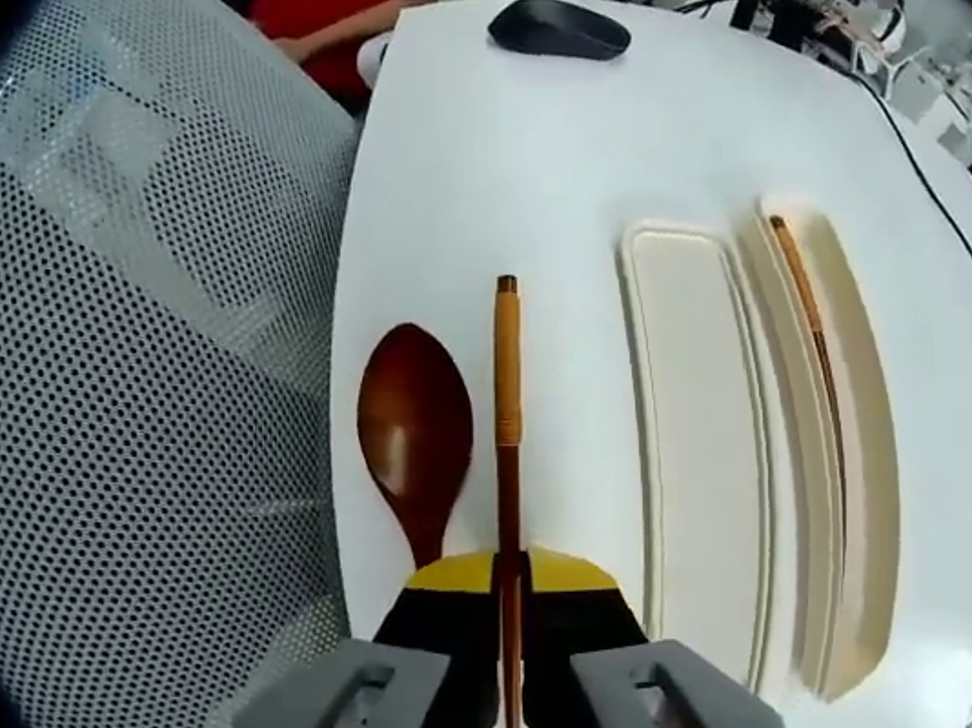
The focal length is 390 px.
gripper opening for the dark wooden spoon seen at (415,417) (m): 0.038
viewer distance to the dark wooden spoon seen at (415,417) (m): 0.124
